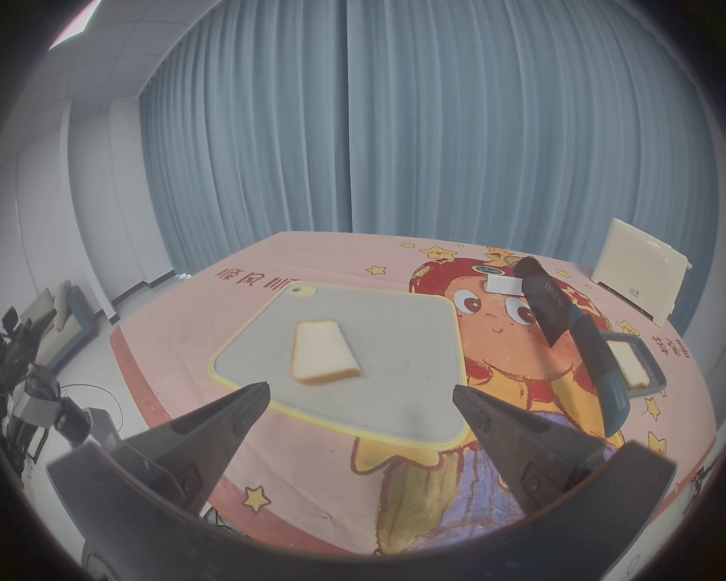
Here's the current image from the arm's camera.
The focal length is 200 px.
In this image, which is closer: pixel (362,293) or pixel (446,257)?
pixel (362,293)

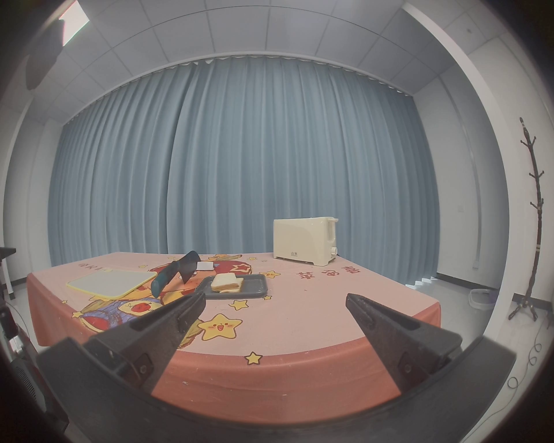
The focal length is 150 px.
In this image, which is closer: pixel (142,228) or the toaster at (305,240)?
the toaster at (305,240)

